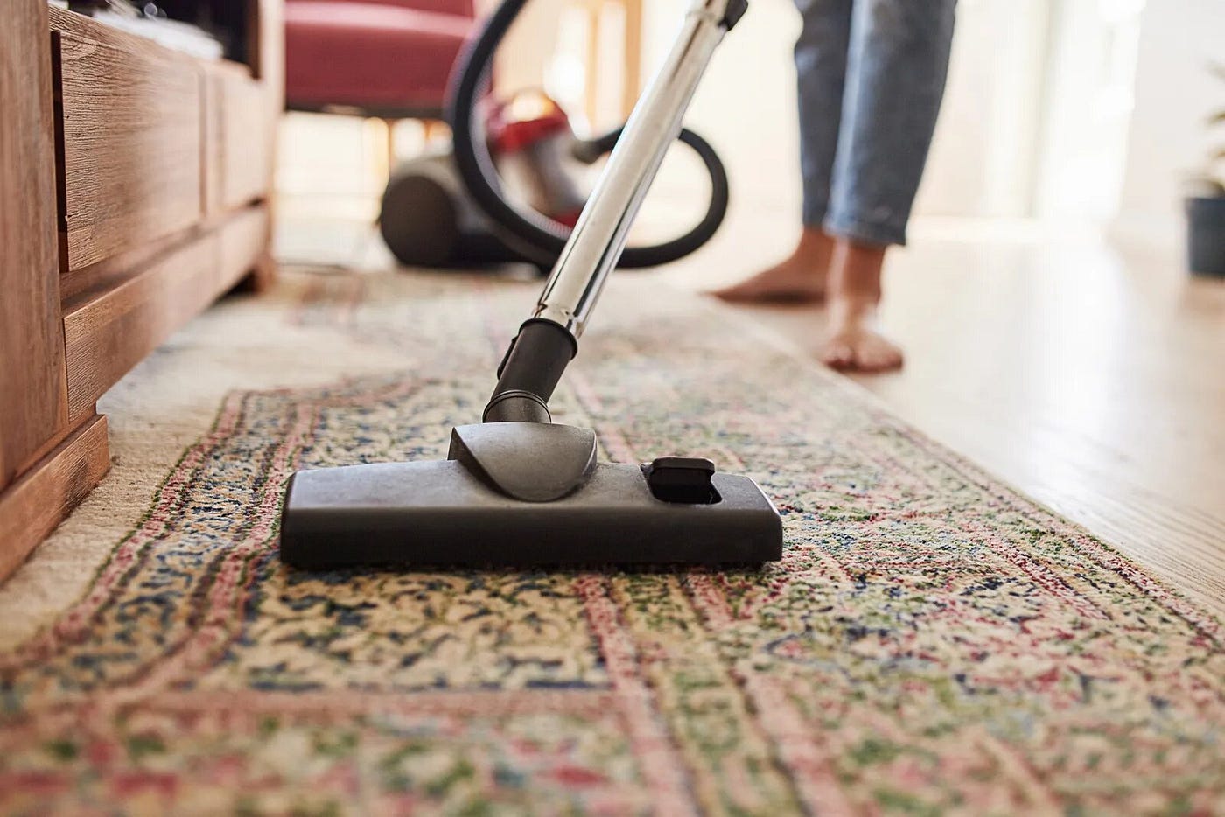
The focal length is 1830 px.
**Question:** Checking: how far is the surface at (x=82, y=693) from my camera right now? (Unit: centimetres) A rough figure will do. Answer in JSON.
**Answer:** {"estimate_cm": 88}

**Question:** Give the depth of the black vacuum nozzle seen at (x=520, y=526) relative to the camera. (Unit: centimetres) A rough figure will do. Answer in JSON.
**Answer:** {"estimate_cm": 97}

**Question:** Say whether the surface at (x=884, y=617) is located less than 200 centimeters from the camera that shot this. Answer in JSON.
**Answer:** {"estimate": true}

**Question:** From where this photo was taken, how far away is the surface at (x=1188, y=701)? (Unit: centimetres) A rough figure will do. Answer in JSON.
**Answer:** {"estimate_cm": 91}

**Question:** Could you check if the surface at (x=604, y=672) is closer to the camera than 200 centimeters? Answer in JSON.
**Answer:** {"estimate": true}

